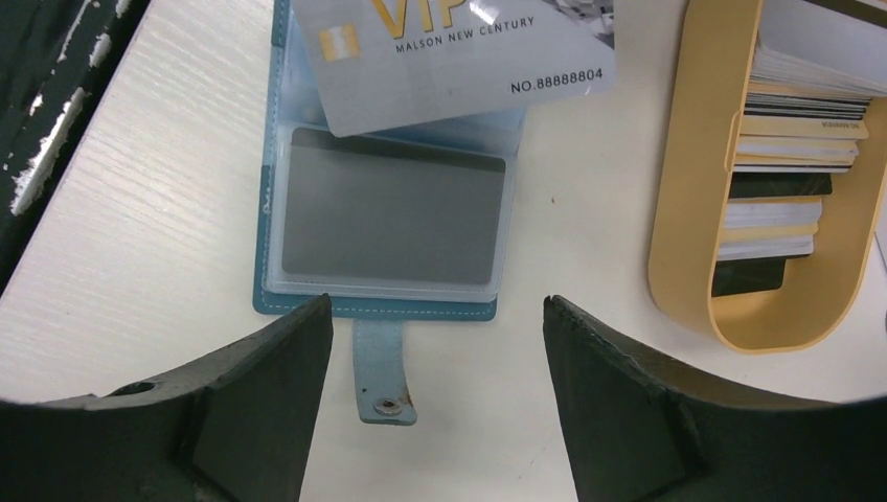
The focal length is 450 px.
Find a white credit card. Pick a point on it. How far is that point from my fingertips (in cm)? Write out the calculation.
Where the fingertips would meet: at (436, 303), depth ≈ 15.0 cm
White credit card: at (419, 62), depth ≈ 12.6 cm
Ahead = object depth − fingertip depth = 12.6 − 15.0 = -2.4 cm
Right of the fingertips ≈ -0.4 cm
Down from the fingertips ≈ -7.0 cm
Straight-line distance = √(ahead² + right² + down²) = √((-2.4)² + (-0.4)² + (-7.0)²) = 7.4 cm
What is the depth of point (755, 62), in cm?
18.0
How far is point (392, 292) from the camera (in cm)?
18.4
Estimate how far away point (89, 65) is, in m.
0.149
